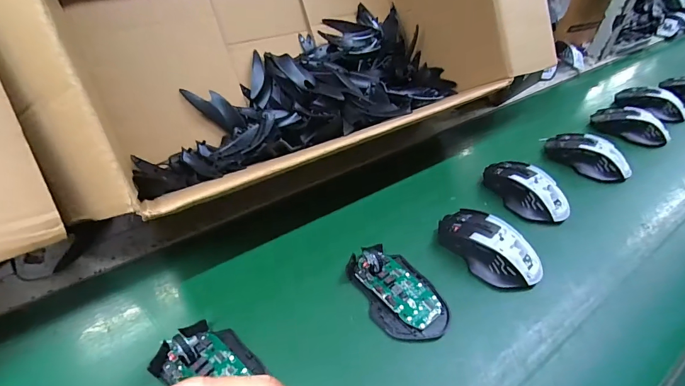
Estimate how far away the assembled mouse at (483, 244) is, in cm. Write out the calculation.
Edge pixels: (453, 212), (532, 286)
Physical span ≈ 12.4 cm
Span in pixels = sqrt((532 - 453)^2 + (286 - 212)^2) = 108 px
Focal length ≈ 360 px
Depth = focal length * physical span / span in pixels = 360 * 12.4 / 108 = 41.3 cm
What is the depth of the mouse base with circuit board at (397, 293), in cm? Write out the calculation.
Edge pixels: (352, 253), (438, 339)
Physical span ≈ 12.5 cm
Span in pixels = sqrt((438 - 352)^2 + (339 - 253)^2) = 122 px
Depth = focal length * physical span / span in pixels = 360 * 12.5 / 122 = 36.9 cm
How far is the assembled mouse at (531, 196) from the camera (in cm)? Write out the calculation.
Edge pixels: (498, 162), (560, 223)
Physical span ≈ 11.9 cm
Span in pixels = sqrt((560 - 498)^2 + (223 - 162)^2) = 87 px
Depth = focal length * physical span / span in pixels = 360 * 11.9 / 87 = 49.2 cm
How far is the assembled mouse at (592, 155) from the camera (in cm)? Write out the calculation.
Edge pixels: (542, 139), (625, 180)
Physical span ≈ 14.4 cm
Span in pixels = sqrt((625 - 542)^2 + (180 - 139)^2) = 93 px
Depth = focal length * physical span / span in pixels = 360 * 14.4 / 93 = 55.7 cm
